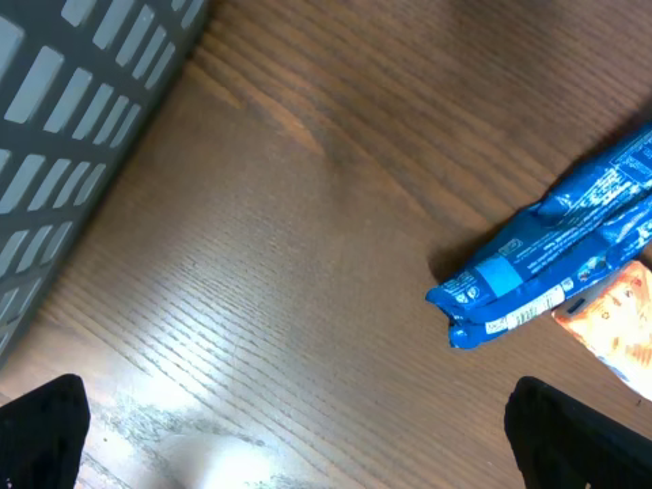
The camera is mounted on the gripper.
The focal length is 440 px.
Question: how much do we shift the wrist sideways to center the fingers on the orange packet
I need it in cm. Digits only. Count right as positive.
Answer: 19.2

Question: How far must the jaws travel forward to reach the level of the orange packet, in cm? Digits only.
Answer: 13.4

